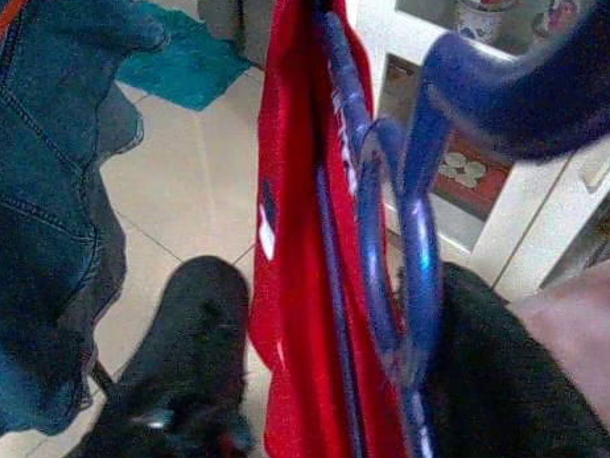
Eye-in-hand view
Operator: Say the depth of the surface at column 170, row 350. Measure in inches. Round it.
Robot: Estimated at 3 in.
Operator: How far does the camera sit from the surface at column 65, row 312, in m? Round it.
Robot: Looks like 0.39 m.
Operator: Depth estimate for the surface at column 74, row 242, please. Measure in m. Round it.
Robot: Close to 0.40 m.
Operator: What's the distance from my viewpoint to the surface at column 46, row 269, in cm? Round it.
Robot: Roughly 38 cm from the viewpoint.
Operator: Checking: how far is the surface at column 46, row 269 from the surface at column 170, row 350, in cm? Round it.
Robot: It comes to 35 cm.
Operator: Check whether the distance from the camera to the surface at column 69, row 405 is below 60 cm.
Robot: yes
